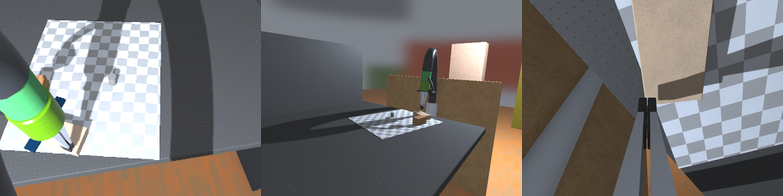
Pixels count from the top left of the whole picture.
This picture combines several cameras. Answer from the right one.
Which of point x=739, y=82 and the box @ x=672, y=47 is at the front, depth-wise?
the box @ x=672, y=47
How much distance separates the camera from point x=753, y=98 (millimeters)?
about 185 mm
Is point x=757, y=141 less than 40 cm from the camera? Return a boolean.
true
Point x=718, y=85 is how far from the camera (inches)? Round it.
about 7 in
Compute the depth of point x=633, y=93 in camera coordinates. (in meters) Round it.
about 0.17 m
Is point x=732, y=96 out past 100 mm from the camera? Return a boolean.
true
